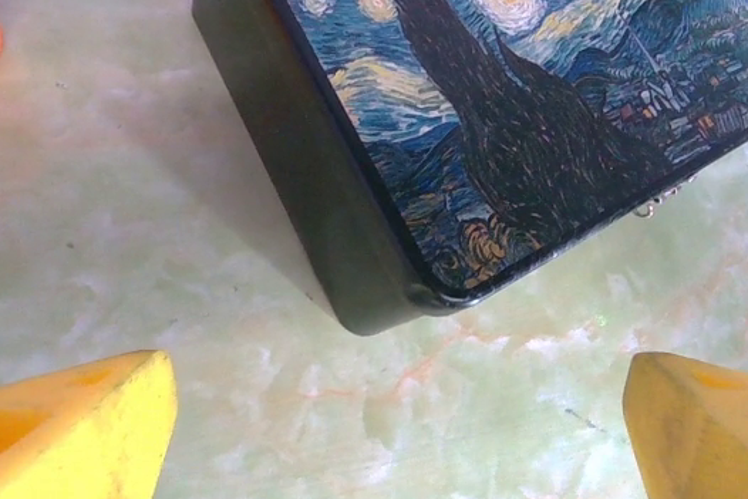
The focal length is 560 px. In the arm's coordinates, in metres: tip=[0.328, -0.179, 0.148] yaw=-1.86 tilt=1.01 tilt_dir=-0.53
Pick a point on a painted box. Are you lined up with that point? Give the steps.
Painted box: at (506, 71)
Going straight down, the gripper lands at: (270, 395)
Error right in the picture ≈ 0.056 m
Error up in the picture ≈ 0.102 m
Picture right, in the arm's axes = (cos(yaw), sin(yaw)) = (cos(-1.86), sin(-1.86)) = (-0.285, -0.958)
Picture up, in the arm's axes = (-sin(yaw), cos(yaw)) = (0.958, -0.285)
Move = error right * picture right + error up * picture up = 0.056 * (-0.285, -0.958) + 0.102 * (0.958, -0.285) = (0.082, -0.083) m
Goal = tip + move = (0.328, -0.179) + (0.082, -0.083) = (0.410, -0.262) m
Length of the move = sqrt(0.082^2 + (-0.083)^2) = 0.117 m
Lined up (within 0.02 m)? 0.117 >= 0.02, so no
